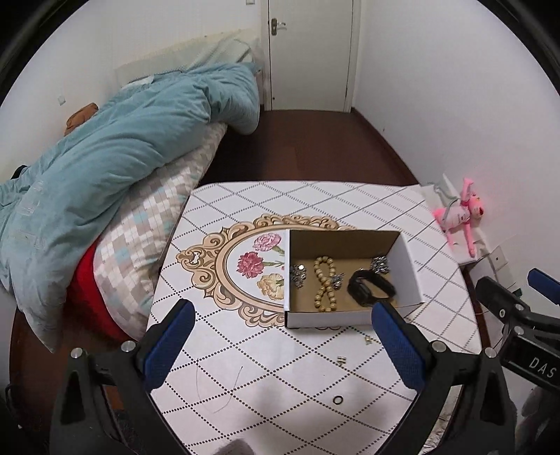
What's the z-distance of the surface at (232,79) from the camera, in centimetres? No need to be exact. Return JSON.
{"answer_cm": 99}
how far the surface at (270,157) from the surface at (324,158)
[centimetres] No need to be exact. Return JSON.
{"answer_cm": 37}
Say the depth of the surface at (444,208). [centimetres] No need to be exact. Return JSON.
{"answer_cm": 71}
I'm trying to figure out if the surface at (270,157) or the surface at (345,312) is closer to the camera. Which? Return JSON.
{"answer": "surface at (345,312)"}
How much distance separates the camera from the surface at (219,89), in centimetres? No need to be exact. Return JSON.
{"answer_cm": 62}
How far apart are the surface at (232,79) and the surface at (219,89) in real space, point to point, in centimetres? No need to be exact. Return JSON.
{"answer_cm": 55}
